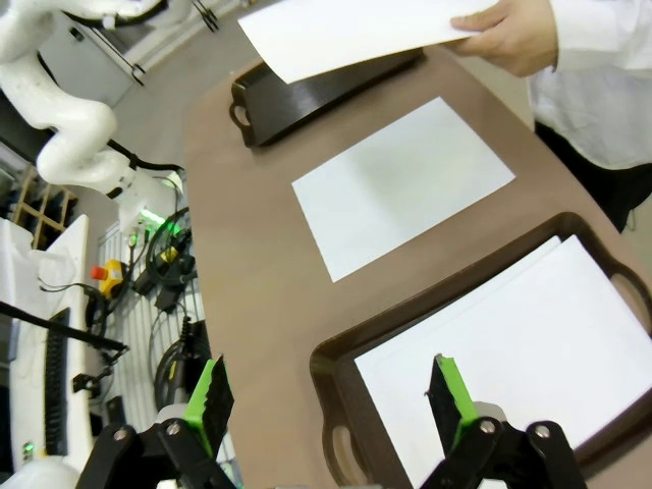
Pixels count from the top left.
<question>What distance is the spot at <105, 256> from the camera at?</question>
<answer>1.033 m</answer>
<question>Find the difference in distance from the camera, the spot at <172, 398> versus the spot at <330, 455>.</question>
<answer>0.277 m</answer>
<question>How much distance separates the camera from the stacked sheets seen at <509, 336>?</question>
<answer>0.378 m</answer>
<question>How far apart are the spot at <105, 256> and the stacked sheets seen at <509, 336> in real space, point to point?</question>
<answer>1.135 m</answer>
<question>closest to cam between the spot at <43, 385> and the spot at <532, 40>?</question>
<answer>the spot at <532, 40></answer>
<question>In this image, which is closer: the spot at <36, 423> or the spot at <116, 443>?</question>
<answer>the spot at <116, 443></answer>
